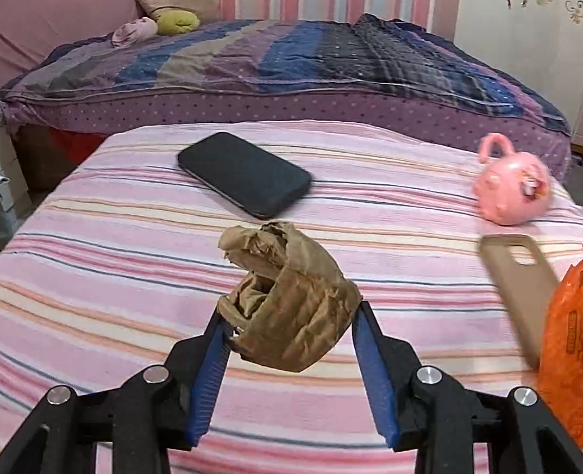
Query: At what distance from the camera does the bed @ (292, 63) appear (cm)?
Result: Approximately 84.7 cm.
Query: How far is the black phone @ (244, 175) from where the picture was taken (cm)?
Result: Looks like 34.6 cm.
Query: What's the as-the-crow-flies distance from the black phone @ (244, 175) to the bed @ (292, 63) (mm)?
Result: That's roughly 653 mm.
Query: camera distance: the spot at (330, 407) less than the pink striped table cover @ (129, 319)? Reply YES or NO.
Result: YES
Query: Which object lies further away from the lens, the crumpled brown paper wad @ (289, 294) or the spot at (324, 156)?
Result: The spot at (324, 156) is the more distant one.
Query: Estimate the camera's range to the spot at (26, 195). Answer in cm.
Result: It's about 114.3 cm away.
